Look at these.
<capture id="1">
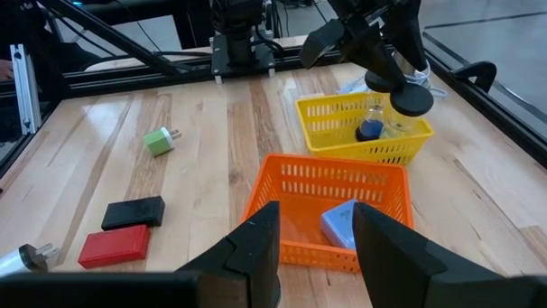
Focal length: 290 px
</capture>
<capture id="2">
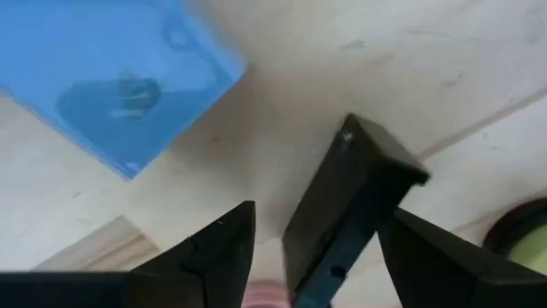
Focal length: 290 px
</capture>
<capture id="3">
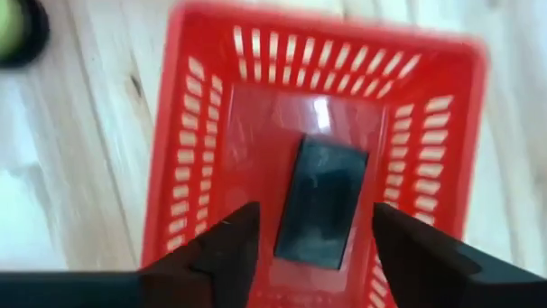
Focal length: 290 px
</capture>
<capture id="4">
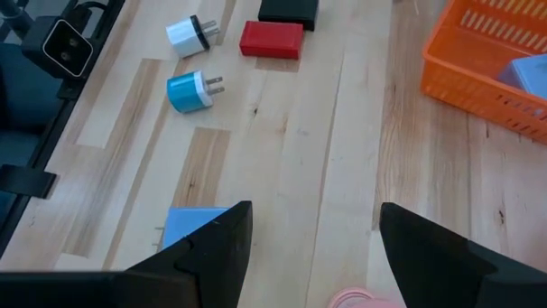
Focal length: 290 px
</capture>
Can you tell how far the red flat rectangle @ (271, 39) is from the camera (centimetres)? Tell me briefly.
Estimated at 29.9 cm.

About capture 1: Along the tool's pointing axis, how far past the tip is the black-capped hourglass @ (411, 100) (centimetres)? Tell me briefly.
About 22.4 cm along the axis.

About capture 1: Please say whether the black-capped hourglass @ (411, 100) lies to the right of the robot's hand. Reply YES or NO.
YES

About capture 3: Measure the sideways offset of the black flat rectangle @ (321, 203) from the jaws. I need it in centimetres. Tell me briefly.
Roughly 0.5 cm to the right.

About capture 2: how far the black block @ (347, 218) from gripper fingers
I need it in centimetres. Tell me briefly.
I'd put it at 2.4 cm.

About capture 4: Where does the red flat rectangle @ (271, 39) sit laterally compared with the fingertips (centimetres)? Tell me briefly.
2.9 cm to the left.

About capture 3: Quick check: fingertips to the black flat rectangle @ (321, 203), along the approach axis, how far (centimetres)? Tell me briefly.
About 3.3 cm along the axis.

